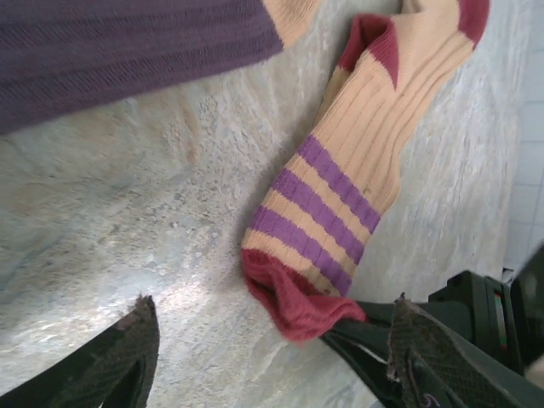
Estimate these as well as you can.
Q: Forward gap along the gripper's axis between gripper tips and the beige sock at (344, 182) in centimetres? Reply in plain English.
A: 10.3 cm from the fingertips.
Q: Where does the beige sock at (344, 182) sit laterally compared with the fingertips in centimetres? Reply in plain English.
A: Maybe 4.0 cm right.
